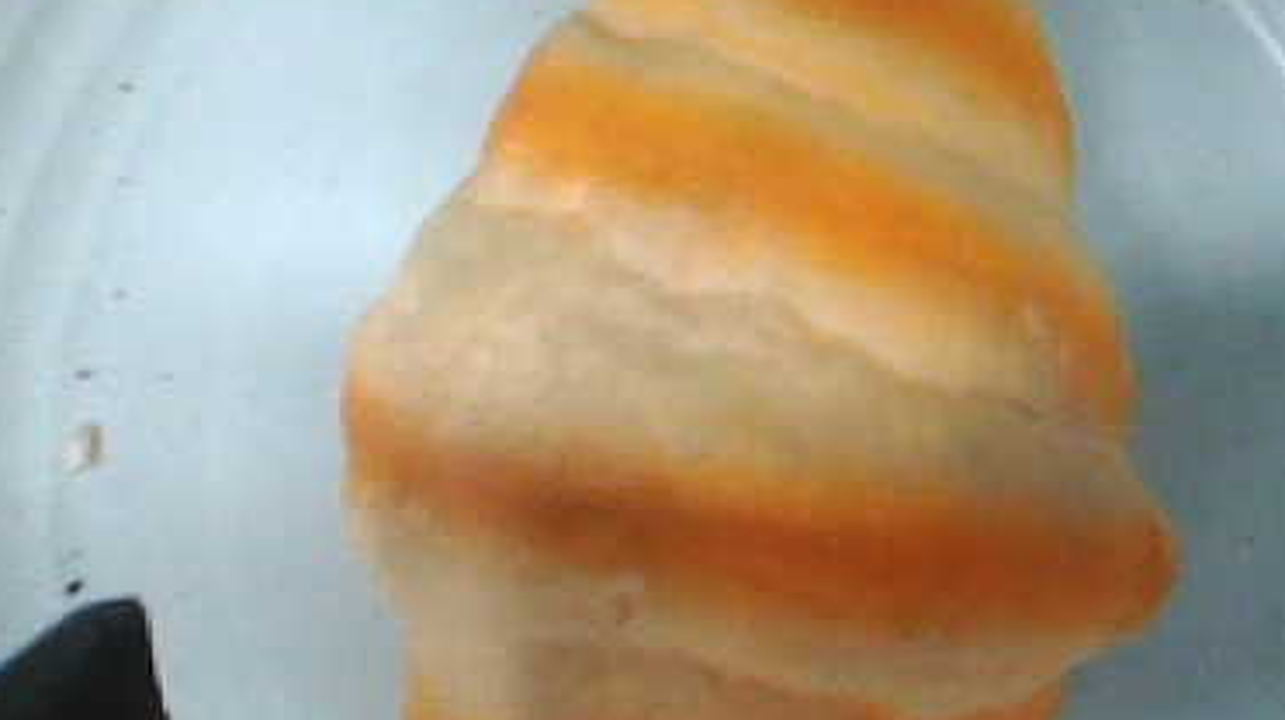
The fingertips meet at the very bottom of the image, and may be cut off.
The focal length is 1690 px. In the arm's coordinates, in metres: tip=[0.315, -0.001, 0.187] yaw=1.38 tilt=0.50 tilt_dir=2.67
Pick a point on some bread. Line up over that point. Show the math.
Bread: at (749, 510)
Where the gripper would land: (721, 659)
Error right in the image ≈ 0.003 m
Error up in the image ≈ 0.013 m
Image right, in the arm's axes = (cos(yaw), sin(yaw)) = (cos(1.38), sin(1.38)) = (0.190, 0.982)
Image up, in the arm's axes = (-sin(yaw), cos(yaw)) = (-0.982, 0.190)
Move = error right · image right + error up · image up = 0.003 · (0.190, 0.982) + 0.013 · (-0.982, 0.190) = (-0.012, 0.005) m
Target = tip + move = (0.315, -0.001) + (-0.012, 0.005) = (0.303, 0.004) m
Length of the move = √((-0.012)² + 0.005²) = 0.013 m
Lined up already (within 0.02 m)? 0.013 < 0.02, so yes
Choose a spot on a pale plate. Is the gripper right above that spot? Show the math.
Pale plate: at (174, 29)
Where the gripper would land: (721, 659)
Error right in the image ≈ -0.053 m
Error up in the image ≈ 0.066 m
Image right, in the arm's axes = (cos(yaw), sin(yaw)) = (cos(1.38), sin(1.38)) = (0.190, 0.982)
Image up, in the arm's axes = (-sin(yaw), cos(yaw)) = (-0.982, 0.190)
Move = error right · image right + error up · image up = -0.053 · (0.190, 0.982) + 0.066 · (-0.982, 0.190) = (-0.075, -0.040) m
Target = tip + move = (0.315, -0.001) + (-0.075, -0.040) = (0.240, -0.041) m
Length of the move = √((-0.075)² + (-0.040)²) = 0.085 m
Lined up (within 0.02 m)? 0.085 ≥ 0.02, so no
